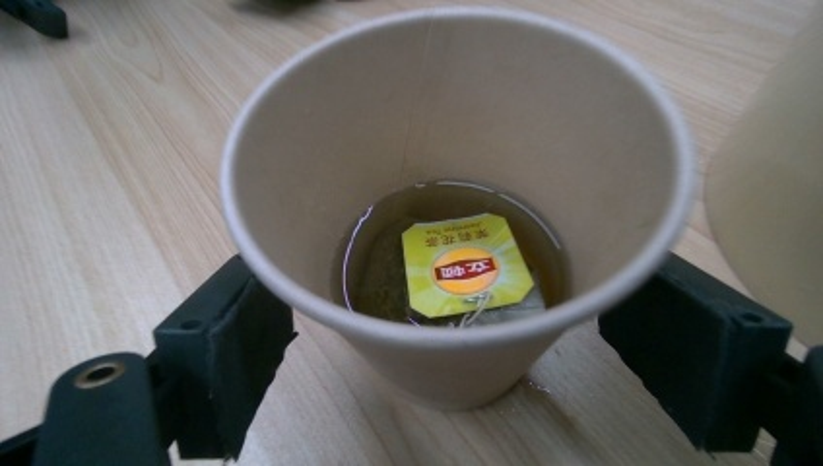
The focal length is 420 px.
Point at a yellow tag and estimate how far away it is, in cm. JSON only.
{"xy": [466, 268], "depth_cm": 10.6}
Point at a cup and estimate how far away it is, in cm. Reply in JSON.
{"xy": [482, 96], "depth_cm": 10.0}
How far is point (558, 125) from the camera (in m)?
0.095
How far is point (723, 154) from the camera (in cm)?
14.9
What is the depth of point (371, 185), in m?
0.098
